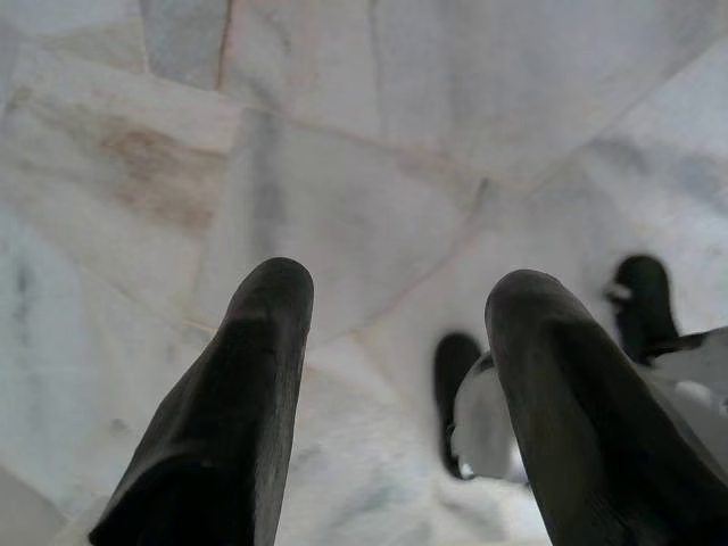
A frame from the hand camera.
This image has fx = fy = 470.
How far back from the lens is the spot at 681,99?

About 61 cm.

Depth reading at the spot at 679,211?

About 62 cm.

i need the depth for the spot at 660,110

About 61 cm.

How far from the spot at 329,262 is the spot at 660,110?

About 49 cm.

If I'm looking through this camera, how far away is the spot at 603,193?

About 62 cm.

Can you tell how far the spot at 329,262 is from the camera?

About 64 cm.

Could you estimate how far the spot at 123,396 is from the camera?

About 67 cm.

